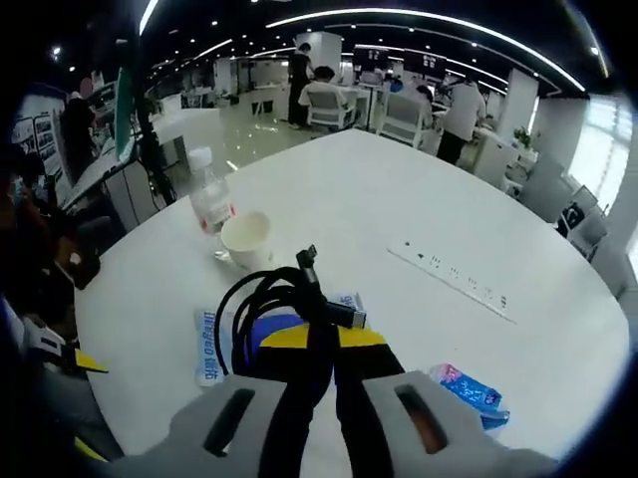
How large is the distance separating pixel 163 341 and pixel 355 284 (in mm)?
291

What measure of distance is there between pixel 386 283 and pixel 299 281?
208 millimetres

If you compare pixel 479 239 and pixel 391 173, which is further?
pixel 391 173

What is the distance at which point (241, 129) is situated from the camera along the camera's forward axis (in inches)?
128.24

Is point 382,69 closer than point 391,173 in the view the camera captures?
No

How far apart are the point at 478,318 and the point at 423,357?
12.4 centimetres

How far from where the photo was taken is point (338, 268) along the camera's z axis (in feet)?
1.035

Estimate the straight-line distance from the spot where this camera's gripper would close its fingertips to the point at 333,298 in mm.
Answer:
137

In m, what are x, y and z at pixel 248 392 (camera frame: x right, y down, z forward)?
(-0.024, 0.052, 0.052)

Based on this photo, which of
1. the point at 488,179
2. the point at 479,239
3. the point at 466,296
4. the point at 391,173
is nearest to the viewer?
the point at 466,296

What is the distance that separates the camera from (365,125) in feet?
10.038

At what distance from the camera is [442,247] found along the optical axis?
1.170ft

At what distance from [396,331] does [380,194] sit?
32.2cm

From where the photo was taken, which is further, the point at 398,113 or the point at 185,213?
the point at 398,113

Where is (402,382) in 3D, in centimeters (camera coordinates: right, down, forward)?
(2.8, 5.1, 5.6)

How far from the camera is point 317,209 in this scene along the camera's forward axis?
0.418m

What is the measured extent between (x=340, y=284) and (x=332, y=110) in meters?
2.468

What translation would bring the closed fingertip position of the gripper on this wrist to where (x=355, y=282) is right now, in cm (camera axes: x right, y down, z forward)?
(3.7, 1.2, 17.1)

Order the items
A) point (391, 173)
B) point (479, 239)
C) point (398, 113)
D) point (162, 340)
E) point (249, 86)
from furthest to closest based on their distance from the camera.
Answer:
point (249, 86) > point (398, 113) > point (391, 173) > point (479, 239) > point (162, 340)

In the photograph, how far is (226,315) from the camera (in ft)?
0.808

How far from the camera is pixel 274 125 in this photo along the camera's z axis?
11.103 feet

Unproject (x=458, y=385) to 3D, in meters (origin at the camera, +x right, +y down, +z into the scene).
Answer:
(0.168, 0.186, 0.169)

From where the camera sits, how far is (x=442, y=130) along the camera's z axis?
192.8cm

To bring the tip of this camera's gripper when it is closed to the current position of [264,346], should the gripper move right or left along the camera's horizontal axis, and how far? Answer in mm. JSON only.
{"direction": "left", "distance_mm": 38}

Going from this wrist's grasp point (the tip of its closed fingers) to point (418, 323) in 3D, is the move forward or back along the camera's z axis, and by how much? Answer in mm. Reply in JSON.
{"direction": "forward", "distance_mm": 122}

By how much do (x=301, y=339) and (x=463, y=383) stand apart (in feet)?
0.808

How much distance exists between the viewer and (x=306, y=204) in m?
0.429
